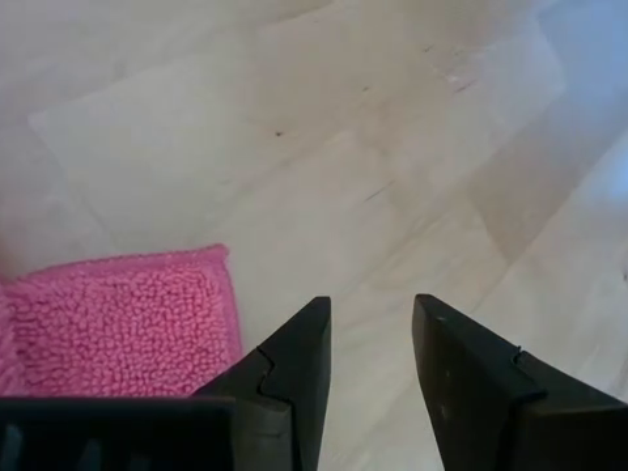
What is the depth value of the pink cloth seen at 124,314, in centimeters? Somewhere near 10.5 cm.
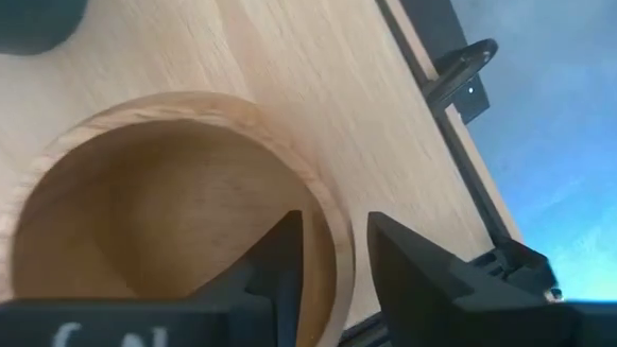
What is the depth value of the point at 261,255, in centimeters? Somewhere near 7.3 cm.
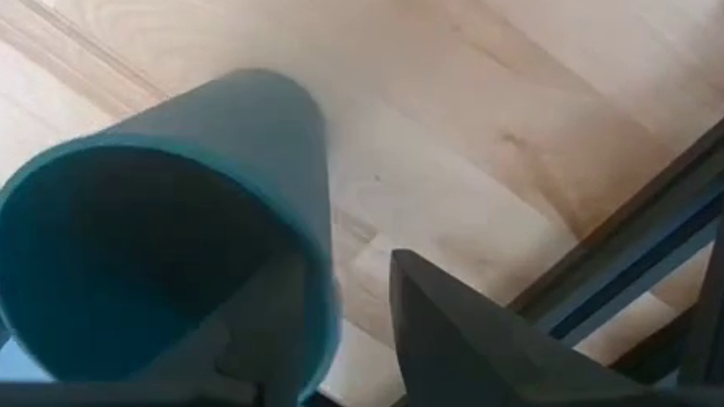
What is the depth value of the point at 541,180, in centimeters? Somewhere near 21.3 cm.
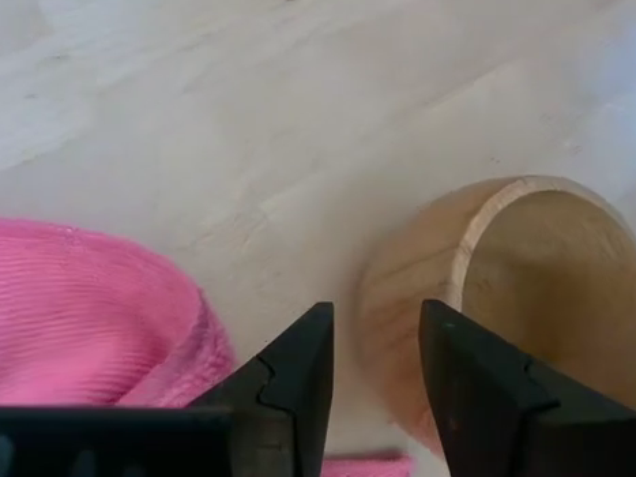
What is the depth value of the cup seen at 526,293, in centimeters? Somewhere near 17.6 cm.
